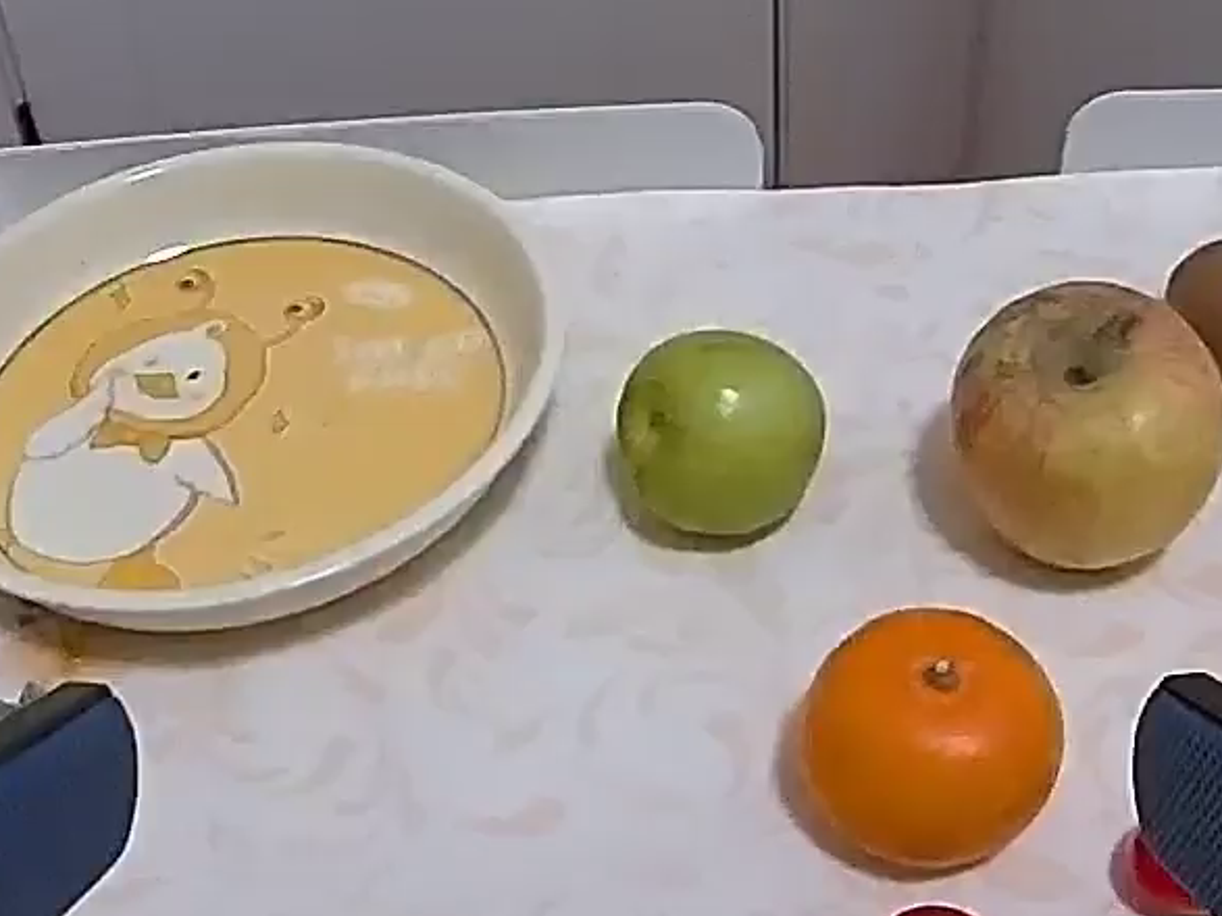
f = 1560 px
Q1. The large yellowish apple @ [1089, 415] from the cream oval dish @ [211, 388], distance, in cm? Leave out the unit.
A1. 25.6

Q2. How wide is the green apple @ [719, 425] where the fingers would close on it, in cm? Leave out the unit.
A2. 5.3

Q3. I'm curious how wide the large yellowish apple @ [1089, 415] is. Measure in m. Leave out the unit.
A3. 0.072

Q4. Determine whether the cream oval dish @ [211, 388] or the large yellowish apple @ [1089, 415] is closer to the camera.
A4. large yellowish apple

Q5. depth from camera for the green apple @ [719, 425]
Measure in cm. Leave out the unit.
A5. 39.1

